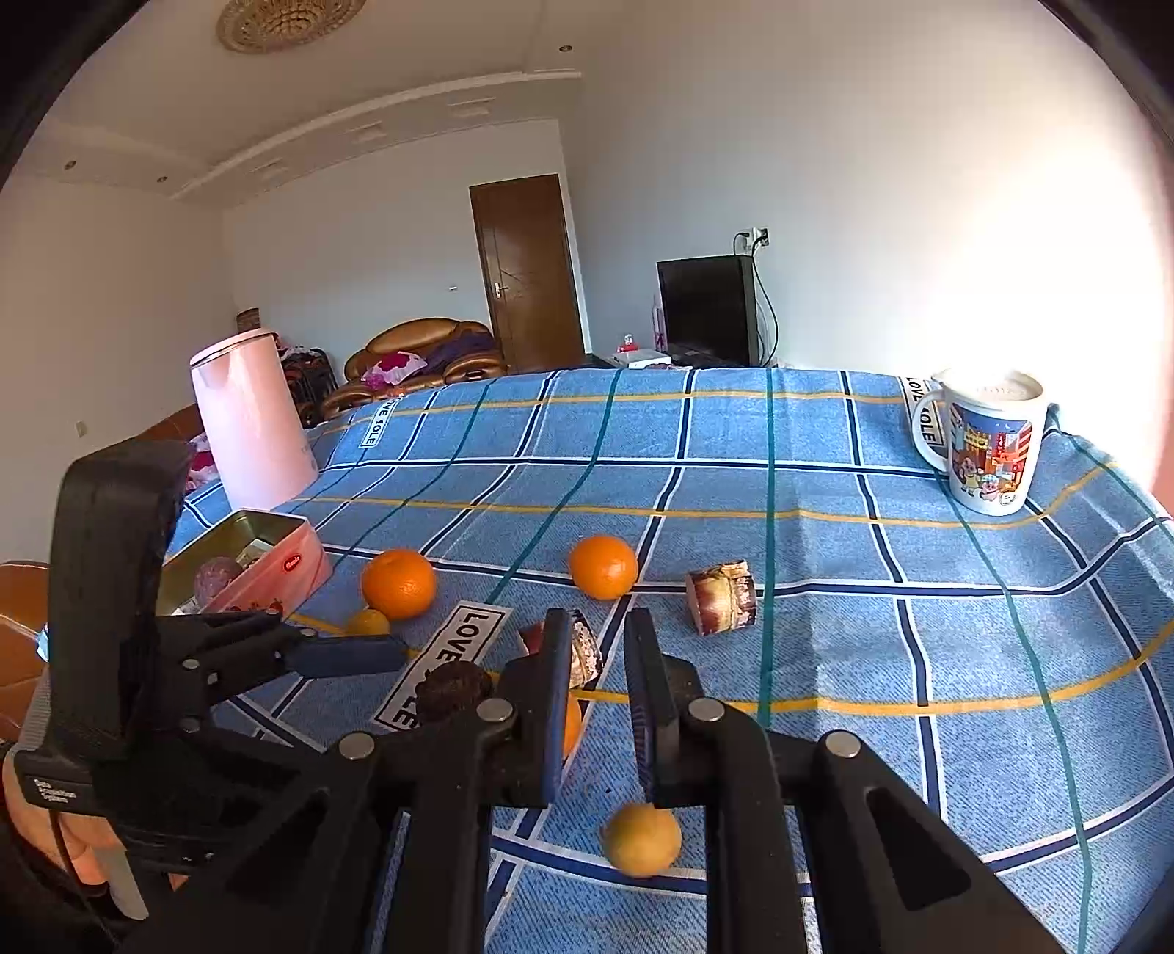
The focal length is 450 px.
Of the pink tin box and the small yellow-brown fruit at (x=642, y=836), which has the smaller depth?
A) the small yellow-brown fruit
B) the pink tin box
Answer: A)
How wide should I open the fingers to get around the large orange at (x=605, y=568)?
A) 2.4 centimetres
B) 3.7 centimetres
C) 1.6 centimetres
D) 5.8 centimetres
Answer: B)
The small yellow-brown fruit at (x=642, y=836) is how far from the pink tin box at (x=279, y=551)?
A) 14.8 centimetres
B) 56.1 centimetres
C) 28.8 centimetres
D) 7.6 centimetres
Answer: C)
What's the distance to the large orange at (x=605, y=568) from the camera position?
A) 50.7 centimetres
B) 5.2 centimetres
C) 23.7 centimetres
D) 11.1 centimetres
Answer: C)
